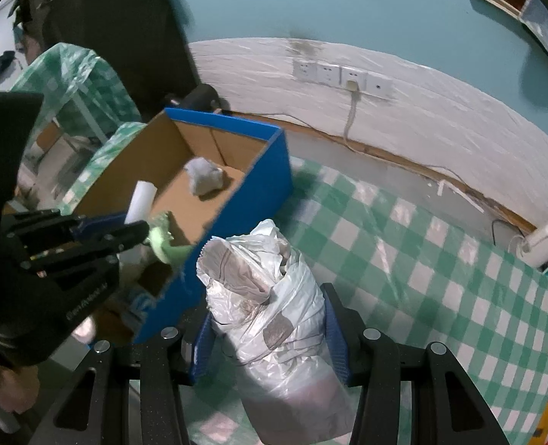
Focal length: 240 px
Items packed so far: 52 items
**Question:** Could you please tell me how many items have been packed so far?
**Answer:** So far, 52 items have been packed.

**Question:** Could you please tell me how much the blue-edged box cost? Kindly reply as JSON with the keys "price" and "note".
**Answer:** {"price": null, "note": "The price cannot be determined from the photo."}

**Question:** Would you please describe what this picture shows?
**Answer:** A black gripper is at a crumpled, translucent plastic-wrapped item above a table with a checked cloth, beside an open box holding several items, with a pale brick wall behind.

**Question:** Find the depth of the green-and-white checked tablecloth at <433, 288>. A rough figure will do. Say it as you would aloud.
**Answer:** Twenty-five centimetres.

